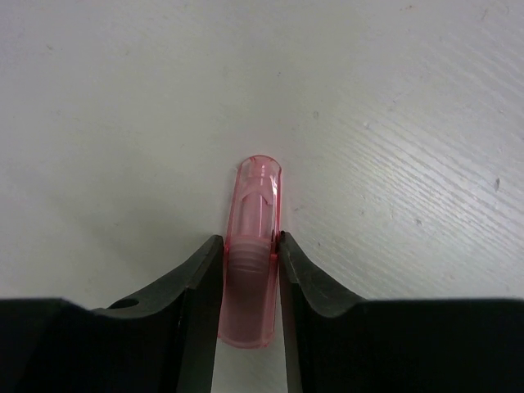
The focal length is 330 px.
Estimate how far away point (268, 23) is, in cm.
15.3
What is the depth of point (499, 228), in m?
0.145
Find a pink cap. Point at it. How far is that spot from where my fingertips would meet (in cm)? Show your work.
Where the fingertips would meet: pixel (252, 240), depth: about 14.9 cm
Pink cap: pixel (246, 327), depth: about 14.1 cm
Forward = object depth - fingertip depth = 14.1 - 14.9 = -0.8 cm
Right of the fingertips: about -0.2 cm
Down from the fingertips: about 3.7 cm
Straight-line distance = sqrt(forward^2 + right^2 + down^2) = sqrt((-0.8)^2 + (-0.2)^2 + 3.7^2) = 3.8 cm
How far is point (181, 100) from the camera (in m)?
0.154
